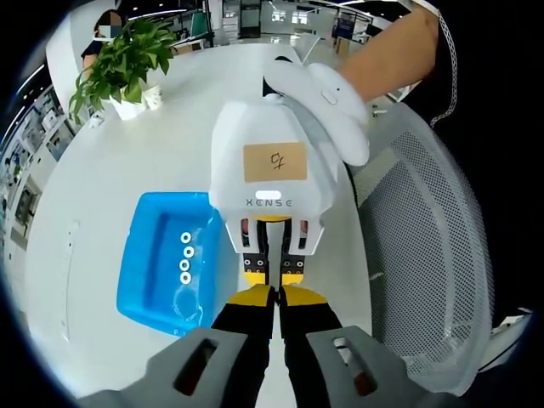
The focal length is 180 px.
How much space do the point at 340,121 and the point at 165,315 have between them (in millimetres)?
260

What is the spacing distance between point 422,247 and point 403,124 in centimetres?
19.3

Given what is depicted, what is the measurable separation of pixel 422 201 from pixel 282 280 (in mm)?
219

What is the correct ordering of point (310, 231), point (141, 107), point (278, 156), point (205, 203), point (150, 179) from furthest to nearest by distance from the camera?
point (141, 107) > point (150, 179) > point (205, 203) > point (310, 231) > point (278, 156)

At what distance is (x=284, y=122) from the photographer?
0.067 meters

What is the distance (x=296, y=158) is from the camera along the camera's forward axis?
2.65 inches

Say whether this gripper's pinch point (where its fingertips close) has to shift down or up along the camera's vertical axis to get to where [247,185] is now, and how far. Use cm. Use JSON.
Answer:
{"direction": "up", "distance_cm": 6.6}

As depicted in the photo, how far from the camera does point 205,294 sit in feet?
0.555

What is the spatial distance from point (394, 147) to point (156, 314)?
0.434m

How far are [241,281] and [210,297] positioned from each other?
0.044 metres

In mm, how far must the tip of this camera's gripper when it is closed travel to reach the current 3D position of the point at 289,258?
45

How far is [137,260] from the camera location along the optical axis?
183mm

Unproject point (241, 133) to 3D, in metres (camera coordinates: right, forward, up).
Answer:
(-0.014, 0.069, 0.029)

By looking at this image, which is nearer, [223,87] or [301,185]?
[301,185]

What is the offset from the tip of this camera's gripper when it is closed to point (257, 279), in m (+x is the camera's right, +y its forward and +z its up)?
(-0.021, 0.049, -0.014)

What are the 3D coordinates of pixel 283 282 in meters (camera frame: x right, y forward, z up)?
(0.008, 0.163, -0.076)

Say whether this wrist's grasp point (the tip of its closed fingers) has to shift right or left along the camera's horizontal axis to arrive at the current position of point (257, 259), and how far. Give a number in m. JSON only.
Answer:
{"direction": "left", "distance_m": 0.020}

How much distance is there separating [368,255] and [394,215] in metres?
0.078

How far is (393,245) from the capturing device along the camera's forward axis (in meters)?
0.221

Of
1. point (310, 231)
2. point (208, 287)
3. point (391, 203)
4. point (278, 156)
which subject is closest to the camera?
point (278, 156)

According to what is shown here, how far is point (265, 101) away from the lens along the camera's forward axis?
0.075 meters

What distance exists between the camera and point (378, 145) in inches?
10.76

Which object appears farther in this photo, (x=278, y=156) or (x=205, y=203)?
(x=205, y=203)

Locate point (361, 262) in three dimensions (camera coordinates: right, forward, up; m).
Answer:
(0.120, 0.222, -0.080)

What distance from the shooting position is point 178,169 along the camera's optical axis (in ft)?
0.958

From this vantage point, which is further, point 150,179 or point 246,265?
point 150,179

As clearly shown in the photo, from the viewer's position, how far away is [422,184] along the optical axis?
0.648 feet
